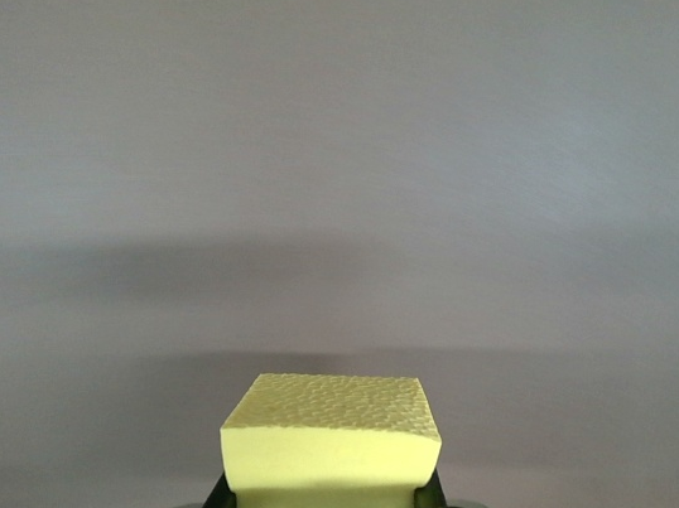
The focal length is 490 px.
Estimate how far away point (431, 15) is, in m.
0.224
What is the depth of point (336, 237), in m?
0.240
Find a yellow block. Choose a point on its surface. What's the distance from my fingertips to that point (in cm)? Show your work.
Where the fingertips would meet: at (331, 475), depth ~ 16.4 cm
Yellow block: at (328, 454), depth ~ 12.2 cm
Forward = object depth - fingertip depth = 12.2 - 16.4 = -4.2 cm
Right of the fingertips ~ 0.2 cm
Down from the fingertips ~ -2.1 cm
Straight-line distance = sqrt(forward**2 + right**2 + down**2) = sqrt((-4.2)**2 + 0.2**2 + (-2.1)**2) = 4.7 cm
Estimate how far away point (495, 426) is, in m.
0.258
